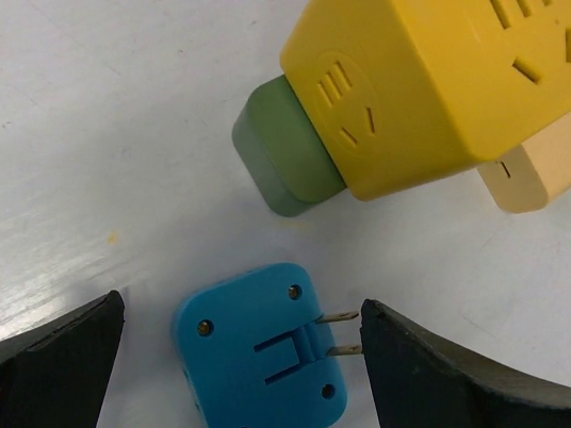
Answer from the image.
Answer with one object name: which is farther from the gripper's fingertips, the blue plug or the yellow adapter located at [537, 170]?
yellow adapter
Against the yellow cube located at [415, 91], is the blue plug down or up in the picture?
down
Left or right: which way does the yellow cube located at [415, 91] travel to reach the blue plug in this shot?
left
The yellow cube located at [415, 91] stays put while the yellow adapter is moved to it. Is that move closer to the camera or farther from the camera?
closer
